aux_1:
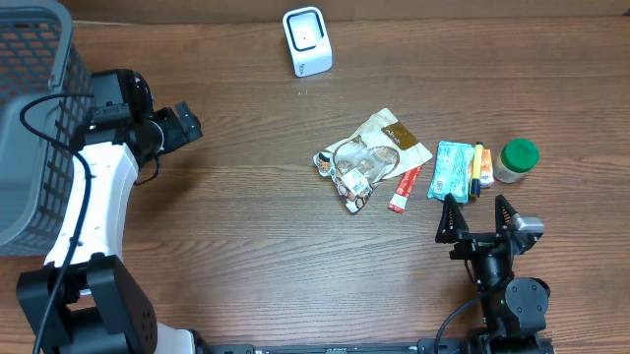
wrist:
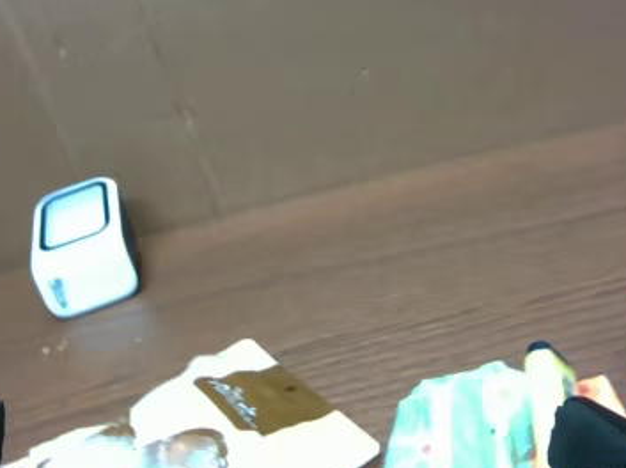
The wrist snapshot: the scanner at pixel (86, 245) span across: 3.8in
